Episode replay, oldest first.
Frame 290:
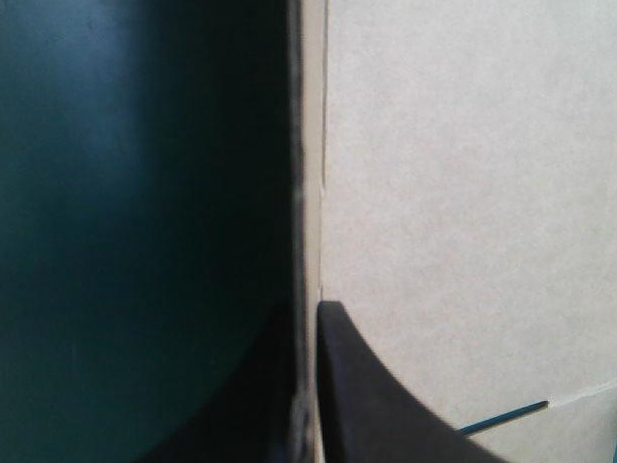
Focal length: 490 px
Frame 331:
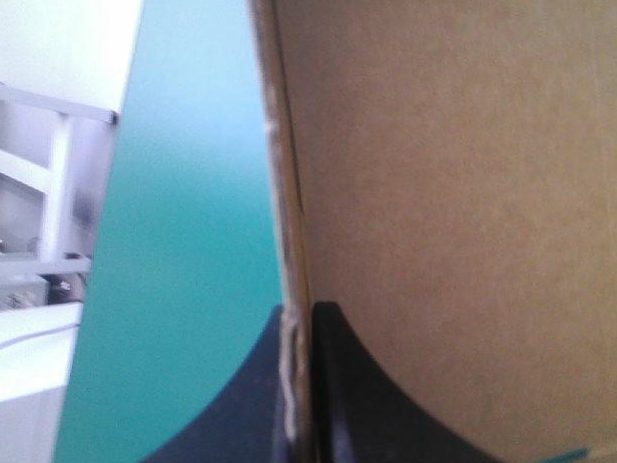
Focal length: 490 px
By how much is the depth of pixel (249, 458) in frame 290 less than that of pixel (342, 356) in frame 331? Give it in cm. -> 3.0 cm
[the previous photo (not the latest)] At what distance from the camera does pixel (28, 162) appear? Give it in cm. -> 12.4 cm
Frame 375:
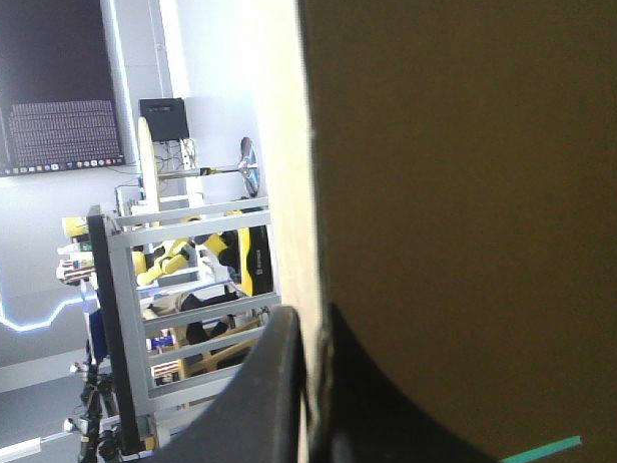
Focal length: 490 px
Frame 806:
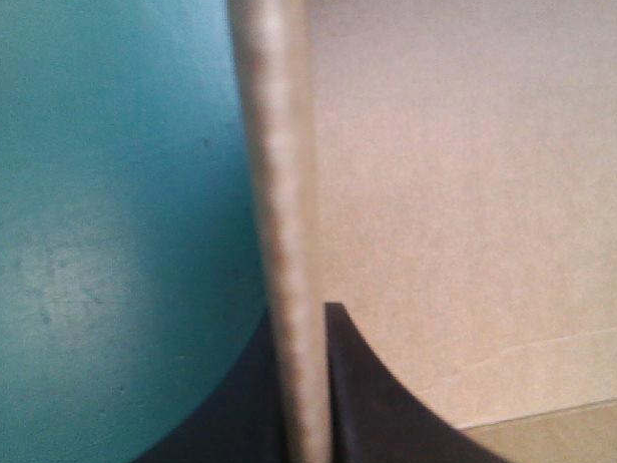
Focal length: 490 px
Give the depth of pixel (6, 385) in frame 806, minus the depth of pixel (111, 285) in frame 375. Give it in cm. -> -165.3 cm
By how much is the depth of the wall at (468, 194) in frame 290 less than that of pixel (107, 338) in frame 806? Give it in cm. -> 3.3 cm
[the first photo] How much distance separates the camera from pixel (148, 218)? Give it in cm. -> 13.9 cm
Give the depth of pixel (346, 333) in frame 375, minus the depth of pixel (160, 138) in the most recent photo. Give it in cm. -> -10.5 cm
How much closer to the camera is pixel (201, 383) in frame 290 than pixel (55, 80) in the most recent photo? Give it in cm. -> 3.4 cm
